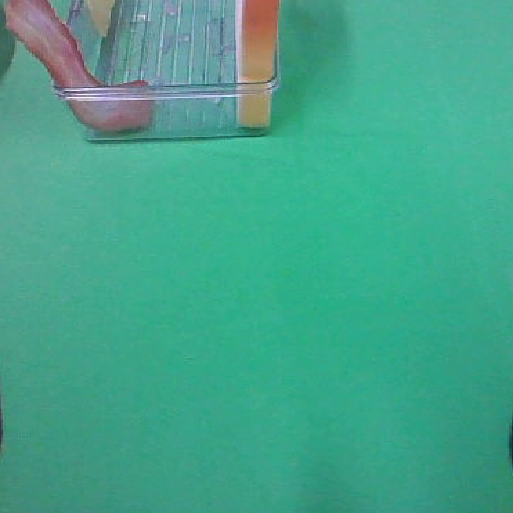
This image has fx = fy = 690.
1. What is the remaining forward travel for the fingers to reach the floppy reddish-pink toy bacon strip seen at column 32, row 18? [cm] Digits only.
28.8
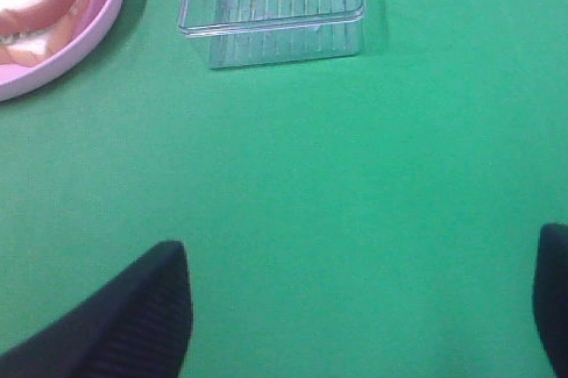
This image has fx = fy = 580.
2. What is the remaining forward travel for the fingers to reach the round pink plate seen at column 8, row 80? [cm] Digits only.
28.2
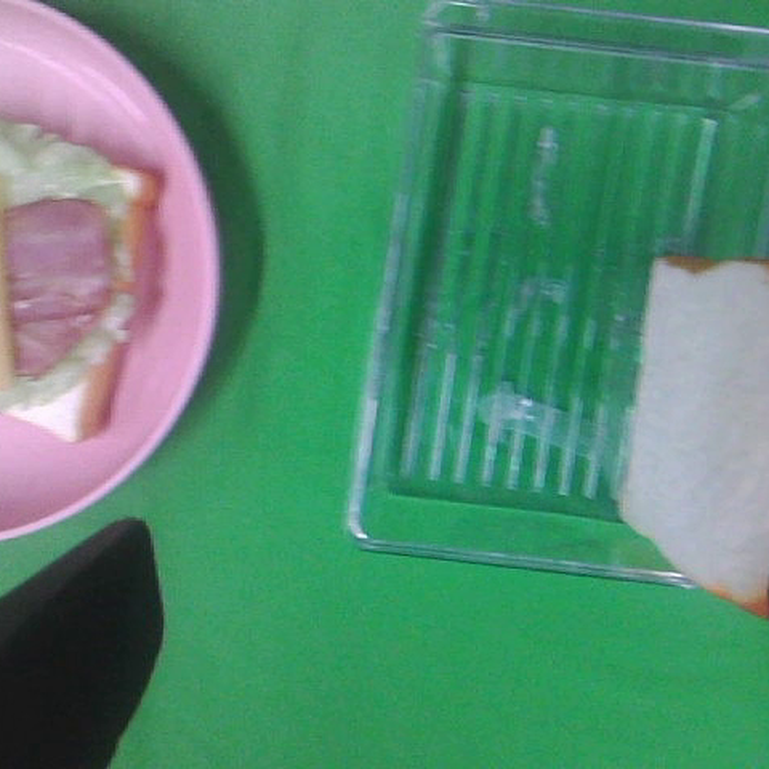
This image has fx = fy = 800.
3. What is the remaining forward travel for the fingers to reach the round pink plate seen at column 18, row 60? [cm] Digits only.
22.6
